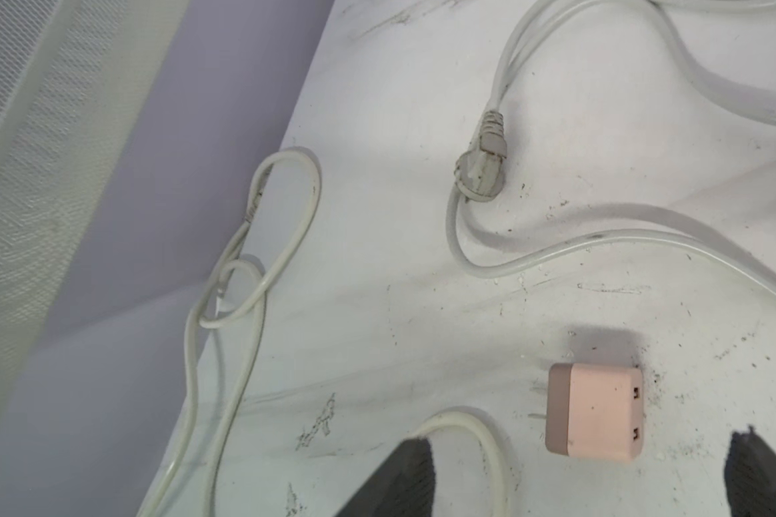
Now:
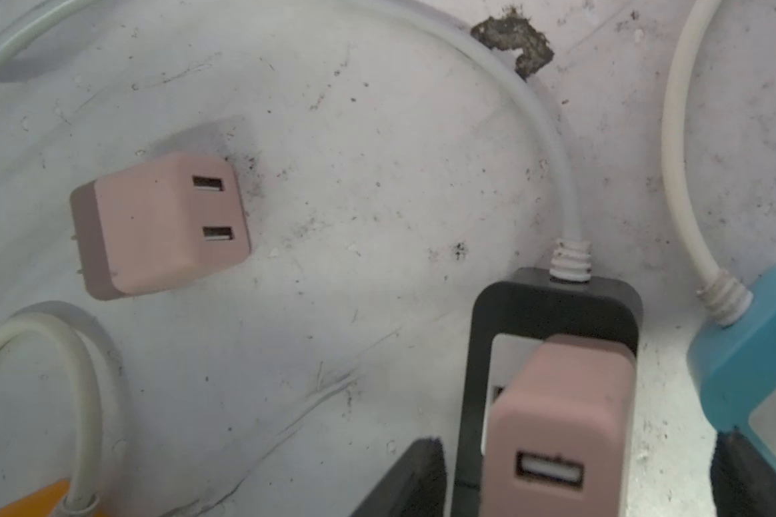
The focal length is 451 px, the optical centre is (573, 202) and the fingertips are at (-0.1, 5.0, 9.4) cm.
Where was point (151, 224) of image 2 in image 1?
[605, 419]
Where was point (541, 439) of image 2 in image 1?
out of view
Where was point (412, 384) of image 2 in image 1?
out of view
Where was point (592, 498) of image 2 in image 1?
out of view
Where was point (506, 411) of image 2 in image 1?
out of view
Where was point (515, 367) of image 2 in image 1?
out of view
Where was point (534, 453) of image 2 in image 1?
out of view
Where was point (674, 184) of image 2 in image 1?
out of view
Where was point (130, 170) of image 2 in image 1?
[597, 369]
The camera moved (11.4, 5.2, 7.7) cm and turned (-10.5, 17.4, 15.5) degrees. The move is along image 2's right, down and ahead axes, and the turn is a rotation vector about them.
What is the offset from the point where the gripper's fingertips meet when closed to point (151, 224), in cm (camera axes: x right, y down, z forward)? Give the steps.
Same point in image 1: (605, 419)
Lens distortion: small
Without the rotation = (605, 419) rotated by (10.5, -17.4, -15.5) degrees = (513, 329)
Parallax in x = 513 - 151 = 362 px
Pixels from centre = 513 - 573 = -60 px
Depth = (focal length * move right - pixels from centre * move ahead) / parallax = (451 * 11.4 - (-60) * 7.7) / 362 = (5141.4 - (-462)) / 362 = 5603.4 / 362 = 15.5 cm
Right of the camera = (x - centre x) * depth / focal length = (151 - 573) * 15.5 / 451 = -14.5 cm
Down from the camera = (y - centre y) * depth / focal length = (224 - 202) * 15.5 / 451 = 0.8 cm
Offset = (right, down, depth) - fingertips = (-14.5, 0.8, 15.5) - (-0.1, 5.0, 9.4) = (-14.4, -4.2, 6.1) cm
Between the fingers? no
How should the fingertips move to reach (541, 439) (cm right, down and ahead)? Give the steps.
Same point in image 1: out of view, so can't triangulate
Depth by eye: about 8.0 cm
Right of the camera: about -0.6 cm
Down from the camera: about 4.0 cm
Offset = (right, down, depth) - fingertips = (-0.6, 4.0, 8.0) - (-0.1, 5.0, 9.4) = (-0.5, -1.0, -1.4) cm
Between the fingers? maybe
